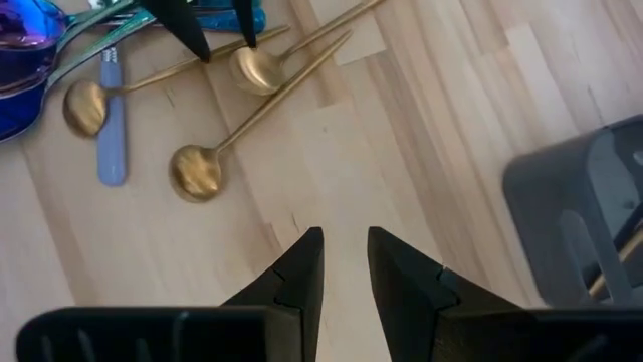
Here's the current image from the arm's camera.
Q1. am I lined up on the gold spoon seen at (195, 165) to within 4.5 centimeters
Write 1 for yes and 0 for no.
A1. 0

Q2. What depth would a depth sensor at the camera report for the handle seen at (111, 142) in cm? Digits only.
A2. 22.5

Q3. I'd like to know the vertical offset, gripper frame, from my fingers' line to the handle seen at (111, 142). [cm]
A3. up: 0.3

Q4. Which direction, left or right, aligns the end effector with the handle seen at (111, 142)?
A4. left

